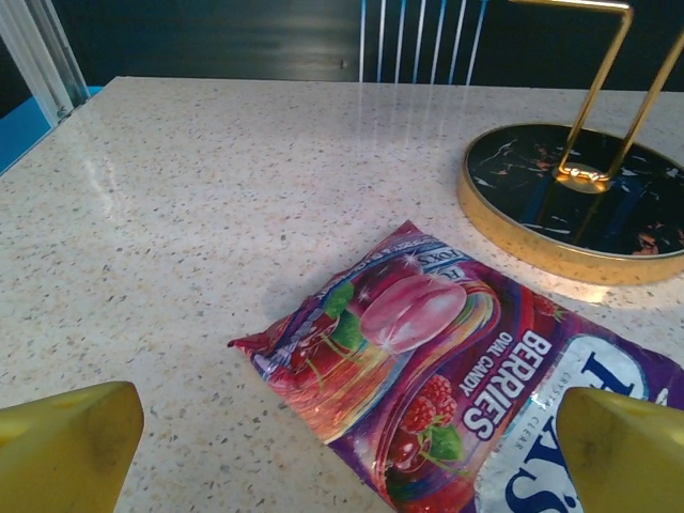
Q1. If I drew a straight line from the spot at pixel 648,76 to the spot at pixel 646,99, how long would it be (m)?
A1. roughly 0.246m

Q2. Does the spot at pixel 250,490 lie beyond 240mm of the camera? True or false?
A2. false

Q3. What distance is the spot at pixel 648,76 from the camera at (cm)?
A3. roughly 41.7cm

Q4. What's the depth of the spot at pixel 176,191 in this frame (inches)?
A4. roughly 11.6in

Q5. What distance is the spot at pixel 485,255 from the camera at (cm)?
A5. roughly 24.9cm

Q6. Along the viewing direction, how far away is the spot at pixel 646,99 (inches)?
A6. roughly 9.3in

